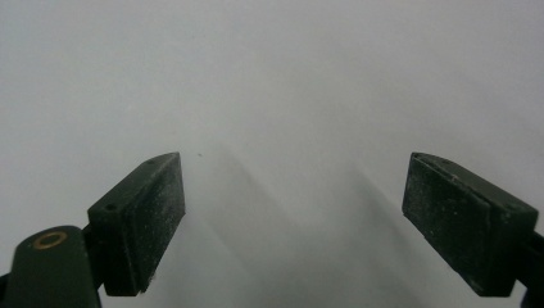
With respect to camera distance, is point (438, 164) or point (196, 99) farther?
point (196, 99)

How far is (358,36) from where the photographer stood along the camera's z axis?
0.452ft

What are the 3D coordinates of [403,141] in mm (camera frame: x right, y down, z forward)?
(57, -5, 119)

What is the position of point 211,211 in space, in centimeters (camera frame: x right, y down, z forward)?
(-2.4, 2.3, 11.1)

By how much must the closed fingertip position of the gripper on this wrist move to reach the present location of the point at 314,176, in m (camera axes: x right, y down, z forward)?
(0.009, 0.003, 0.003)

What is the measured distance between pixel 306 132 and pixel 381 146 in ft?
0.107

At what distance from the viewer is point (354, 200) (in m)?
0.111

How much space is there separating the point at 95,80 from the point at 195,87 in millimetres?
49

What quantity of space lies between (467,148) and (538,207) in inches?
1.32

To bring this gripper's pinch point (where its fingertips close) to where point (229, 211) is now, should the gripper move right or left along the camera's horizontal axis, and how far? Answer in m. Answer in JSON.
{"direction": "left", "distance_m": 0.026}

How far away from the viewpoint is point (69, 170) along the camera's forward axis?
118mm

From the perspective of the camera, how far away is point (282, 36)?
139 mm

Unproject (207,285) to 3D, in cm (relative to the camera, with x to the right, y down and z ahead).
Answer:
(-2.4, 4.8, 10.2)

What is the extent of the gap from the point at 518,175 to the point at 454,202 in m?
0.069

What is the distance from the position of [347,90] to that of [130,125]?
0.099 m

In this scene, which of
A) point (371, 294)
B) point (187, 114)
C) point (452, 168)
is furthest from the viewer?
point (187, 114)

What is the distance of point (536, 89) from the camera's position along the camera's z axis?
12.7 cm

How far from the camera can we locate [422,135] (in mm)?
120

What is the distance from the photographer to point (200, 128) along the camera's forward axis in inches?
4.84

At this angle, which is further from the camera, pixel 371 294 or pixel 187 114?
pixel 187 114

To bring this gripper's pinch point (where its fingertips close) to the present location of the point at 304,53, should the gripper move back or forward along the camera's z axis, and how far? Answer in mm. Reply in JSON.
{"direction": "forward", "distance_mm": 23}

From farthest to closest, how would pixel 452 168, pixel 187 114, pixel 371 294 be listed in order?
pixel 187 114, pixel 371 294, pixel 452 168

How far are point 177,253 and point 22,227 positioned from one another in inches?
2.51

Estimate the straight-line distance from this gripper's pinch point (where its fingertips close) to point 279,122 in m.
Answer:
0.024

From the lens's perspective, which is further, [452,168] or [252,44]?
[252,44]

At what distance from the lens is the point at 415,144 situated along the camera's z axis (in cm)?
11.9

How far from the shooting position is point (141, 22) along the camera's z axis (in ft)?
0.470
